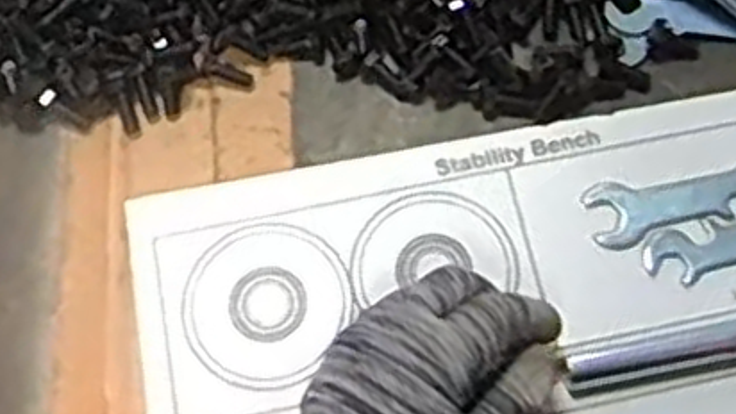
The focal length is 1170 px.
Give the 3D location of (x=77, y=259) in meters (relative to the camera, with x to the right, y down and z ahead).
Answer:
(-0.129, 0.023, 0.529)

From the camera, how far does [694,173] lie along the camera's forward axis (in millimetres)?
536

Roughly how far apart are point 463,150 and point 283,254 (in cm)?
9.7

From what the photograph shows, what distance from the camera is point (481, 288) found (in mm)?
463

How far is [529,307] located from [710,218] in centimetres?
12.0

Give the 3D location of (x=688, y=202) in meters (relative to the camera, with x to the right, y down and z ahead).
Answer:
(0.147, -0.002, 0.530)

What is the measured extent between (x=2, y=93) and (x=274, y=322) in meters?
0.173

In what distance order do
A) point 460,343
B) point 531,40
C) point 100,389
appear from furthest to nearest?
point 531,40
point 100,389
point 460,343

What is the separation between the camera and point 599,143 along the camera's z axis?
54.5 centimetres

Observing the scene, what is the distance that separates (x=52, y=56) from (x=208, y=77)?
0.072 meters

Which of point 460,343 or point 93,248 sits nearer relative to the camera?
point 460,343

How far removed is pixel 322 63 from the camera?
564 mm

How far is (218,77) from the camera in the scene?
564 mm

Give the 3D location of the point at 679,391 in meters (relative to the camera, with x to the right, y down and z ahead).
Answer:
(0.134, 0.079, 0.500)

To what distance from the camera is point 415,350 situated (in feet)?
1.427

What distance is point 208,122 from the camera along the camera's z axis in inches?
21.95

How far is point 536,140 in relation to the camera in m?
0.544

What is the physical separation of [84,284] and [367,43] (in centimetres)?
17.1

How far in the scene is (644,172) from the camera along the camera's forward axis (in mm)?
537

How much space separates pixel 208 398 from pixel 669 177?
0.230 meters

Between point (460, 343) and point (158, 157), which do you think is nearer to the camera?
point (460, 343)

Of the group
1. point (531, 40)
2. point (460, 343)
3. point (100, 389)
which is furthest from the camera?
point (531, 40)

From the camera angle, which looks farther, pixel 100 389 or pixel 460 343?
pixel 100 389
